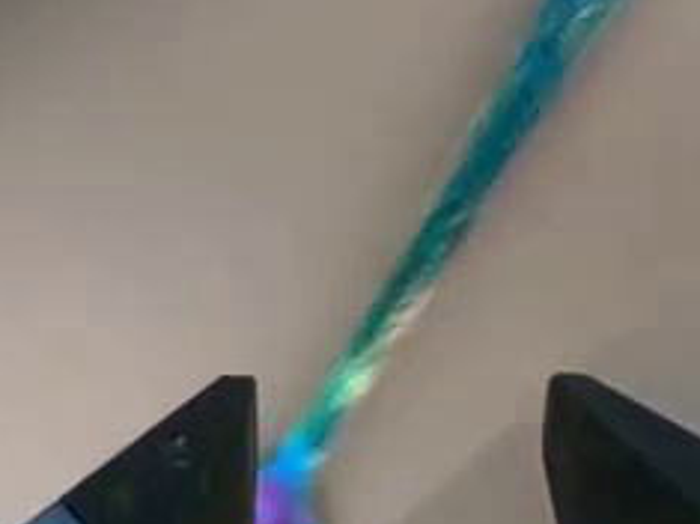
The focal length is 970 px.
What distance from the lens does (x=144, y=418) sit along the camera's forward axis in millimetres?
155

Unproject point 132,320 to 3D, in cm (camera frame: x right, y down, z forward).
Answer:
(-3.4, 0.9, 14.9)

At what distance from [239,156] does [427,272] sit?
3.2cm

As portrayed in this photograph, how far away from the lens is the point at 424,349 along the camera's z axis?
0.14 m

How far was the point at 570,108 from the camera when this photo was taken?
129 millimetres

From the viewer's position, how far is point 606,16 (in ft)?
0.41

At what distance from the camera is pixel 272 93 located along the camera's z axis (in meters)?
0.13

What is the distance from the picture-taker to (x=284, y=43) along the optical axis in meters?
0.13

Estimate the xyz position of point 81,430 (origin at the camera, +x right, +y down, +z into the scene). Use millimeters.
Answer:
(-44, 28, 157)

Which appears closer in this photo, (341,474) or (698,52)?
(698,52)

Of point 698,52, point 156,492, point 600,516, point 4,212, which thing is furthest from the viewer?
point 4,212

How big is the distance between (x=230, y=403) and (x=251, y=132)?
0.05m

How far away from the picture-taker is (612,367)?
0.14 m

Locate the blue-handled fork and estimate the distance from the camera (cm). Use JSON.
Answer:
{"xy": [564, 7], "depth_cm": 12.5}

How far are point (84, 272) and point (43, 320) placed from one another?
1.1 cm

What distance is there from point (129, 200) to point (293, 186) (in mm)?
25

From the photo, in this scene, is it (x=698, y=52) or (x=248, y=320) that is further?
(x=248, y=320)

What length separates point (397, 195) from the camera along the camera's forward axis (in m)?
0.14
